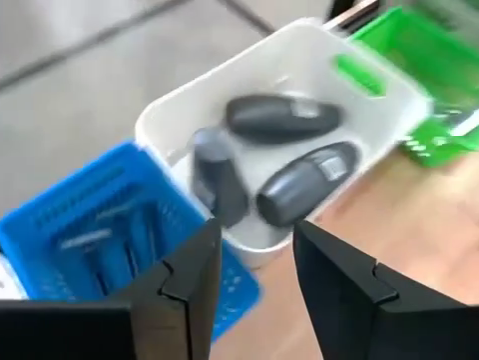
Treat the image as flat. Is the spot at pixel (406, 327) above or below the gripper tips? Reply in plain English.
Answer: In the image, the spot at pixel (406, 327) is below the gripper tips.
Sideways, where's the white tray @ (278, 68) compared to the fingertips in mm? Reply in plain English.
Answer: Just about 38 millimetres to the right.
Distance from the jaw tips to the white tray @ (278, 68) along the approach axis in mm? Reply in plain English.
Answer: Looks like 236 millimetres.
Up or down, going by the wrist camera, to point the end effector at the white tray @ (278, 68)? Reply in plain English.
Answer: Shift up.
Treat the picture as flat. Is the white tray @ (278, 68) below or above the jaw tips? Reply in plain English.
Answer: The white tray @ (278, 68) appears above the jaw tips in the picture.
